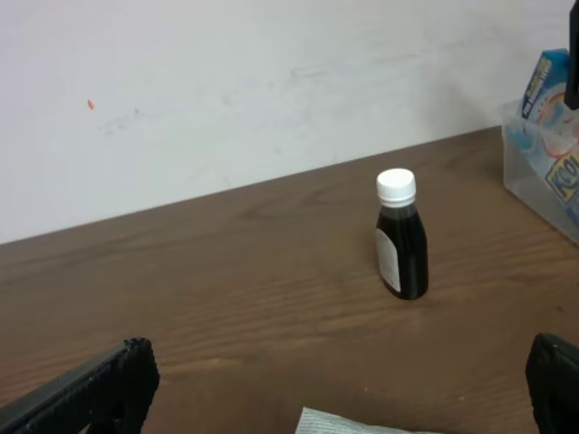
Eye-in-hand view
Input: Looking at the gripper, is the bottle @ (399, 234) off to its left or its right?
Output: That's right.
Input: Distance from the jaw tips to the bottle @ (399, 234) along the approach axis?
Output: Around 20.5 cm forward.
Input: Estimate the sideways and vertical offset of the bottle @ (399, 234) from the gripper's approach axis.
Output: Go 5.4 cm right and 7.8 cm down.
